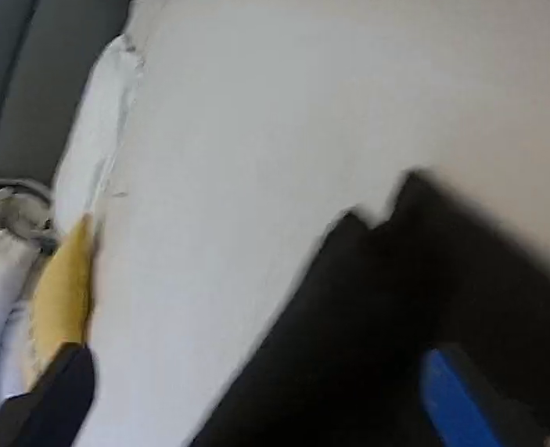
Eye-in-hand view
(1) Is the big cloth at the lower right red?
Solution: No, it's black.
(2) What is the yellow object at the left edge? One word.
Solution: Pillow
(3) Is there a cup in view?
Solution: No, no cup is visible.
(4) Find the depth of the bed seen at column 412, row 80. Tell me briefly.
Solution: The bed seen at column 412, row 80 is at a depth of 24.2 centimetres.
